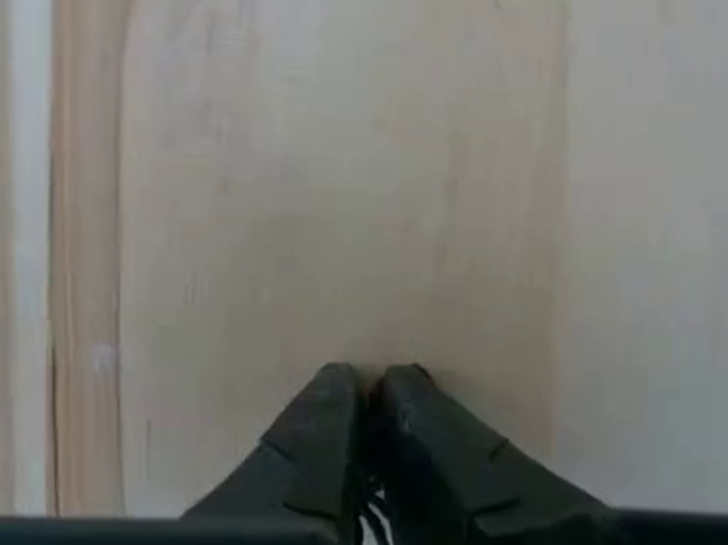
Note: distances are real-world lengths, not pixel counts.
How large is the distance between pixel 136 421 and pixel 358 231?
45 mm

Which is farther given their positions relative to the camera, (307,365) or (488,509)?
(307,365)

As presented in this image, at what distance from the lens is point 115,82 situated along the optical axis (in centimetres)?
9.1

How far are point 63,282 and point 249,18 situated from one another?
0.049 m

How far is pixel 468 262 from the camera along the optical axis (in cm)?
9.6

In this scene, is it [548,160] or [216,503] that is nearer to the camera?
[216,503]

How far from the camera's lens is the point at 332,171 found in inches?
3.66

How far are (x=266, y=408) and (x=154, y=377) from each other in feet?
0.059

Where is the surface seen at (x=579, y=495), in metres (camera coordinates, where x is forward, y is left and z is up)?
(0.065, -0.022, -0.023)

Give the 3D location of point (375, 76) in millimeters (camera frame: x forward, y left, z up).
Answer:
(92, -1, 28)

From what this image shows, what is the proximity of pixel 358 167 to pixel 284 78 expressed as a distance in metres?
0.017

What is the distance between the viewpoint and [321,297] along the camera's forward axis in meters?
0.094

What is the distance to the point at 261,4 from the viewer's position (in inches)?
3.55

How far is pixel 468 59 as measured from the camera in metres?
0.093

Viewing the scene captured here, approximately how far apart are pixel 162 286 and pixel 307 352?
0.079ft

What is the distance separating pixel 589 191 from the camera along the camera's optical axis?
0.316 feet

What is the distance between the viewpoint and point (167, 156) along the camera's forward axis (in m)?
0.091

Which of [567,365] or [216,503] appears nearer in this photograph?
[216,503]

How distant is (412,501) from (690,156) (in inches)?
2.55

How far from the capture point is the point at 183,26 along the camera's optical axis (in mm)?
89

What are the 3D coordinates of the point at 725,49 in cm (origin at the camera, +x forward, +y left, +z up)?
(9.6, -5.2, 3.2)
